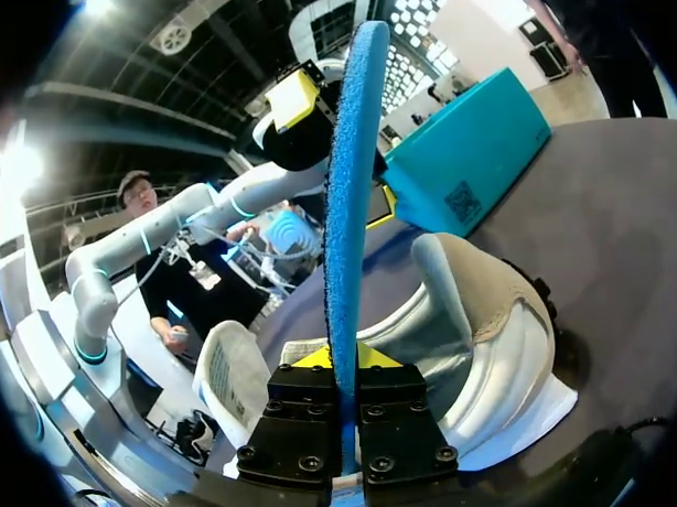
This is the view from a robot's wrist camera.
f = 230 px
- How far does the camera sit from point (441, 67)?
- 4.71 m
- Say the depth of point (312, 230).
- 3.20 m
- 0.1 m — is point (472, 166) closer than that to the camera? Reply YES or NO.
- NO
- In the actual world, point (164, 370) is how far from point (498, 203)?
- 3.31 m
